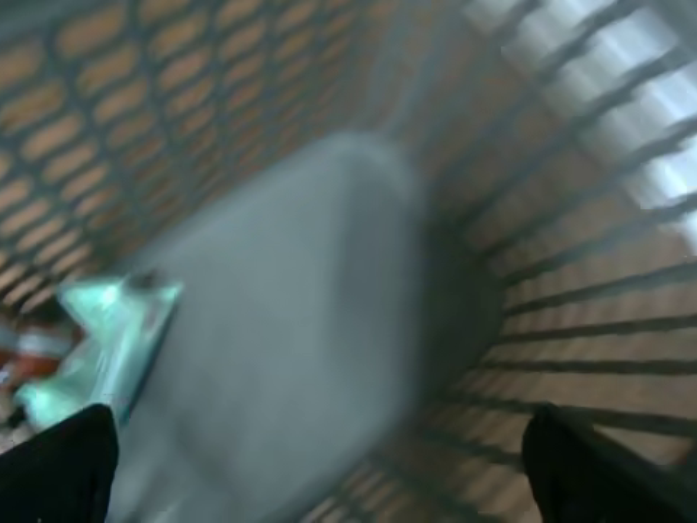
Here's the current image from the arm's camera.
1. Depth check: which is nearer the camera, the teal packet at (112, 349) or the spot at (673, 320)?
the spot at (673, 320)
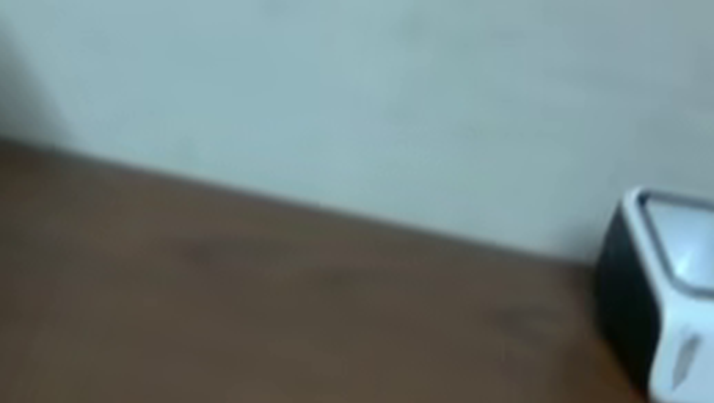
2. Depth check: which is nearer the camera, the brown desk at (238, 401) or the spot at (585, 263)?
the brown desk at (238, 401)
